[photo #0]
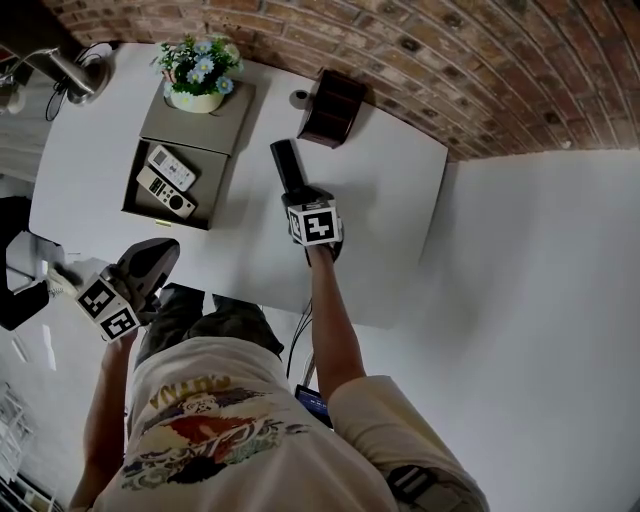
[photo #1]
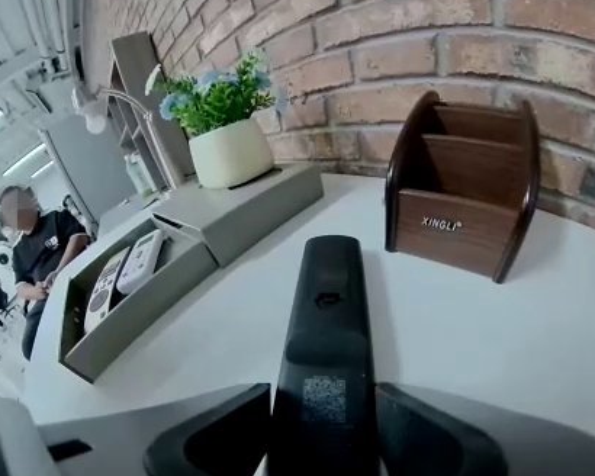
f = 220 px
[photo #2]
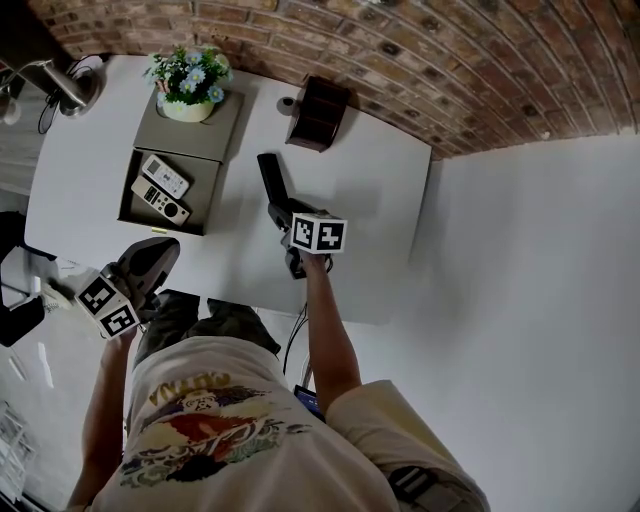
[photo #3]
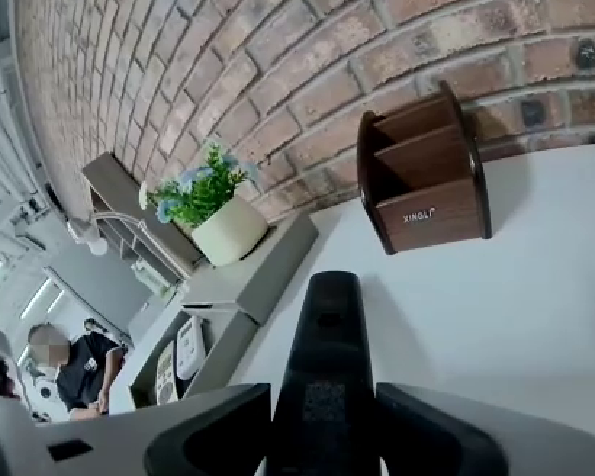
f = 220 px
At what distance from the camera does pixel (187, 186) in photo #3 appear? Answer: Roughly 325 mm.
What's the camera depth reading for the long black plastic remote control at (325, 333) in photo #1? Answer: Close to 114 mm.
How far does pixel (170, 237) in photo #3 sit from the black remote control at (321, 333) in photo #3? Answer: 886 mm or so.
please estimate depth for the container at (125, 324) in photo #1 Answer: I'd say 167 mm.
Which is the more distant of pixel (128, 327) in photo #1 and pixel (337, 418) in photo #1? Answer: It's pixel (128, 327) in photo #1.
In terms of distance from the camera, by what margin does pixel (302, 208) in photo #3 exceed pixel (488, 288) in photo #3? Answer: Roughly 361 mm.
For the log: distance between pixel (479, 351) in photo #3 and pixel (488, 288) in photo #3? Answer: That's roughly 50 mm.
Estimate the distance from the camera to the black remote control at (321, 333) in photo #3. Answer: The camera is 118 mm from the black remote control at (321, 333) in photo #3.
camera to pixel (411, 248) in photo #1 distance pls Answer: That's 170 mm.
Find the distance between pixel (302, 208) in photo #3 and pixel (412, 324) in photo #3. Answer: My estimate is 372 mm.
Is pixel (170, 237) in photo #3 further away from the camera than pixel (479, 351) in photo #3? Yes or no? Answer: Yes.
